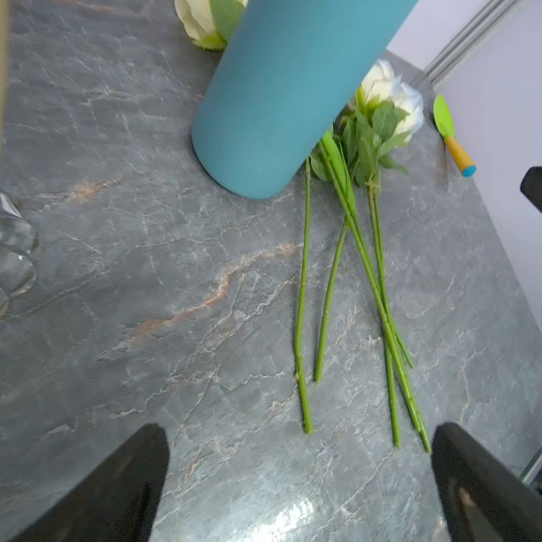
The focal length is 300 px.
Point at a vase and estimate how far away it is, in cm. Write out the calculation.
Pixel: (301, 53)
Endpoints: (234, 34), (341, 109)
Size in the image = √((341 − 234)² + (109 − 34)²) = 131 px
Actual size ≈ 8.5 cm
Depth = focal length × actual size ÷ size in the image = 300 × 8.5 ÷ 131 = 19.5 cm
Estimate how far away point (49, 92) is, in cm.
22.3
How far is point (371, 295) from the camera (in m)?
0.341
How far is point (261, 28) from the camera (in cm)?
18.6
